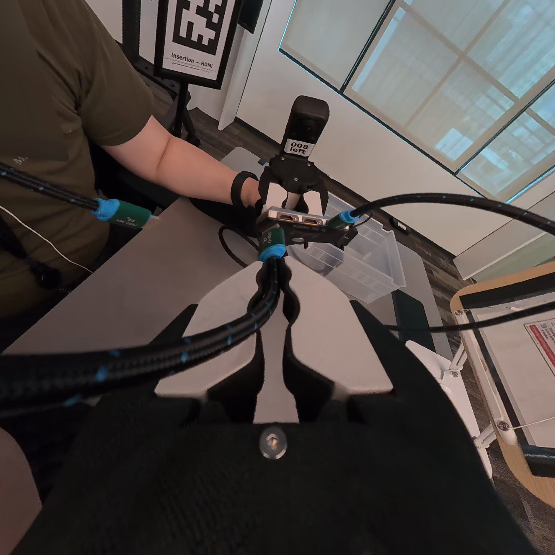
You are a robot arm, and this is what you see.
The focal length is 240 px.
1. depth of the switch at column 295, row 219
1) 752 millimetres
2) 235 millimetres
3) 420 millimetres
2)
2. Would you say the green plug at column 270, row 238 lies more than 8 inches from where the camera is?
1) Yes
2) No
2)
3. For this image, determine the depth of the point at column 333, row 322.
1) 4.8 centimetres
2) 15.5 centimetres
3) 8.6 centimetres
3)
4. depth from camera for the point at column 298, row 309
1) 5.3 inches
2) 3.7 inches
2)
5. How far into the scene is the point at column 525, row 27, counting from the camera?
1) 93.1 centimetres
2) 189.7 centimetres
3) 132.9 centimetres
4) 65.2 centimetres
2)
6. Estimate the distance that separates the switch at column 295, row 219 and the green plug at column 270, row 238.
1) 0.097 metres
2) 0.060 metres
1)
